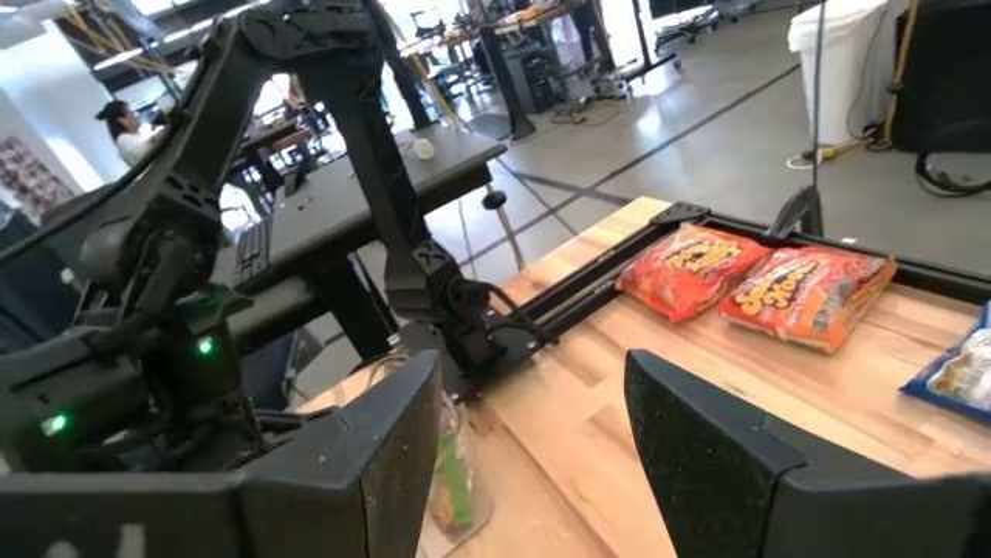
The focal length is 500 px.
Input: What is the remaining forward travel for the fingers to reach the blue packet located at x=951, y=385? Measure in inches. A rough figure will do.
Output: 9 inches.
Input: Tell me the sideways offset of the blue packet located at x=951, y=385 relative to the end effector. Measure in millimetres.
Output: Right by 330 millimetres.
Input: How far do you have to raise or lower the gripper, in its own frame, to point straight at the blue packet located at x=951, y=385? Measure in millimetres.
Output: Down by 145 millimetres.
